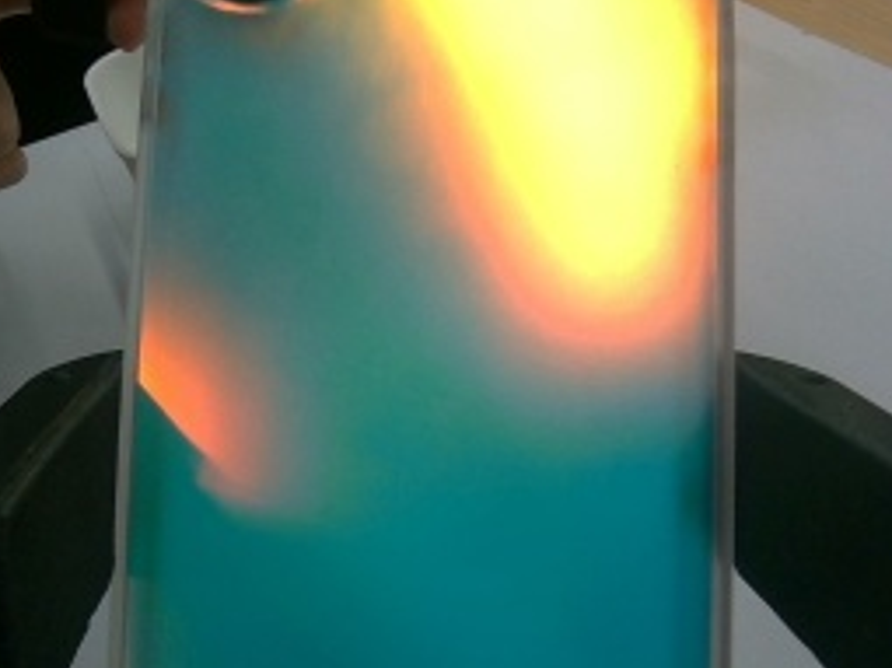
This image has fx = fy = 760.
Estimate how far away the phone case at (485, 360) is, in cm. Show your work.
Physical span ≈ 6.5 cm
Edges: (131, 360), (729, 360)
Span in the image = 729 - 131 = 598 px
Depth = focal length · physical span / span in the image = 760 · 6.5 / 598 = 8.3 cm
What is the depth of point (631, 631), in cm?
8.0
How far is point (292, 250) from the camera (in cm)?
8.3
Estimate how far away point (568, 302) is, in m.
0.082
